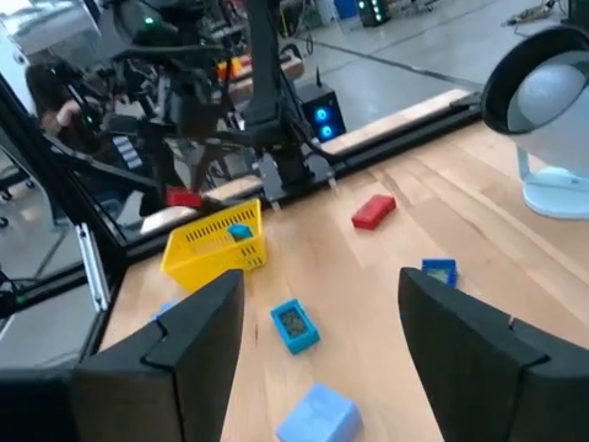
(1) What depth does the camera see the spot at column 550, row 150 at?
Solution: 39.0 cm
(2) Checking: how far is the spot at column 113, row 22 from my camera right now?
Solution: 42.4 cm
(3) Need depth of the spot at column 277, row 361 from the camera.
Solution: 41.8 cm
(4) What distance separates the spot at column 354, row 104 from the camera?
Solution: 369.6 cm
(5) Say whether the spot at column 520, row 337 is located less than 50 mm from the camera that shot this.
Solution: nope
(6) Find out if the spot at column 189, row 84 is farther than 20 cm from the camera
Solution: yep
